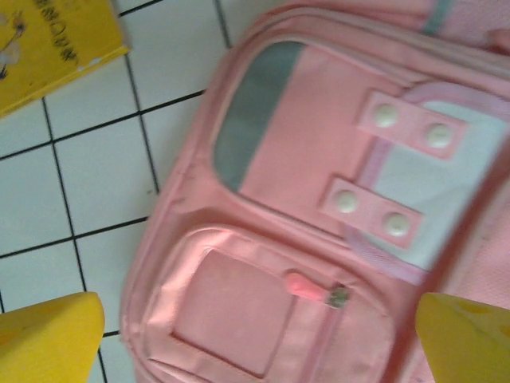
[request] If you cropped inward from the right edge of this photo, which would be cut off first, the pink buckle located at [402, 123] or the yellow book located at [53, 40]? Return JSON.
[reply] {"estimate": "the pink buckle"}
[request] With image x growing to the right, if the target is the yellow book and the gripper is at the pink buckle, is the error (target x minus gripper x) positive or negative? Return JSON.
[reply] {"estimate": "negative"}
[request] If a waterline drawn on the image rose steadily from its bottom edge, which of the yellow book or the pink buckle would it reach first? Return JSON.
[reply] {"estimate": "the pink buckle"}
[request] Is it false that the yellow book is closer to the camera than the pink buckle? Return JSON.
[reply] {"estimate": "yes"}
